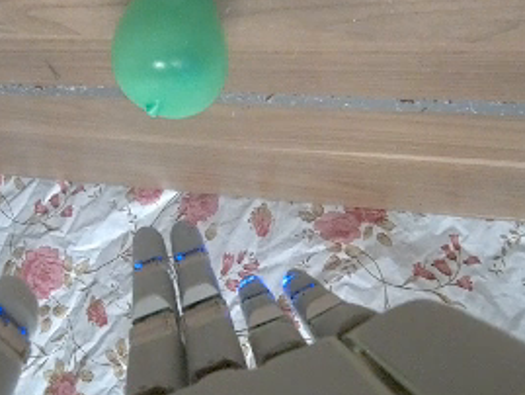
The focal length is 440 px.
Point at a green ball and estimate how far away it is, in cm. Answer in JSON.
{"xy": [170, 63], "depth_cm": 24.6}
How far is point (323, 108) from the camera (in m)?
0.388
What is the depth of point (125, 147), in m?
0.542
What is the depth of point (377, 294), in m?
0.570
